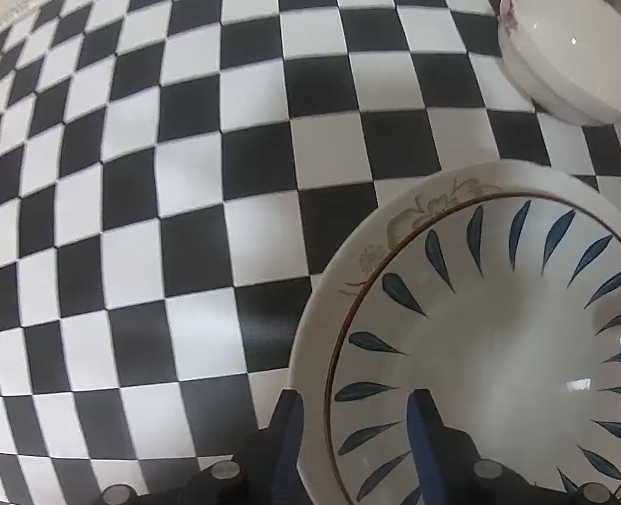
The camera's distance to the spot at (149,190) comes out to 230 mm.
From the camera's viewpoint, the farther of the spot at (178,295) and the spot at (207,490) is the spot at (178,295).
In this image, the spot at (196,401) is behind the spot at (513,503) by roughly 154 mm.
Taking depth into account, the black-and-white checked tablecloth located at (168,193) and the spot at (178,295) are 67 mm apart.
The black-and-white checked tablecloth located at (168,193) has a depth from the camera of 229 mm.
